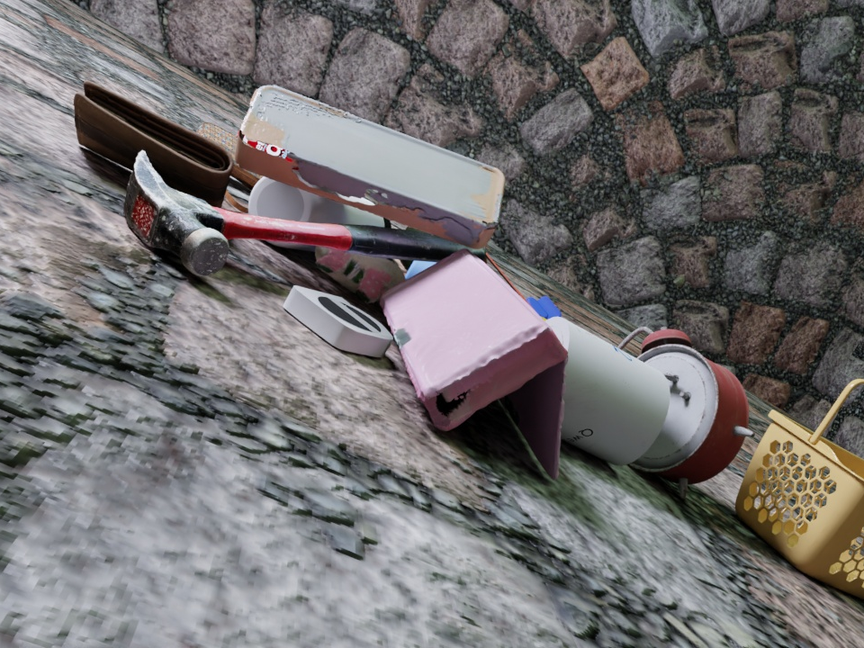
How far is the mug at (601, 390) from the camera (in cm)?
65.4
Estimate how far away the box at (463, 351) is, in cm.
59.4
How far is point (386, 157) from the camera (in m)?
0.65
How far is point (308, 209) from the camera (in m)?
0.79
